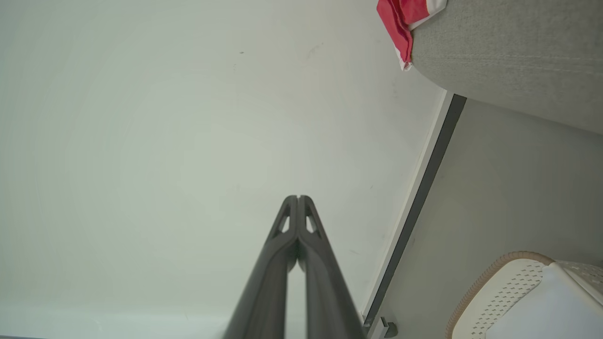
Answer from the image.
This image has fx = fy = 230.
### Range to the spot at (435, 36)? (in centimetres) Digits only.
25.0

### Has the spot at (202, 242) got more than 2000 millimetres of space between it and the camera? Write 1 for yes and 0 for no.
0

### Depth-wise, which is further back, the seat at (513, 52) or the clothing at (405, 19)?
clothing

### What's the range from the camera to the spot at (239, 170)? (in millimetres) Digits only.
671

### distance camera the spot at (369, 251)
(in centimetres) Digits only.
86.8

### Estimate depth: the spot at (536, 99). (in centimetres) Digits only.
18.3

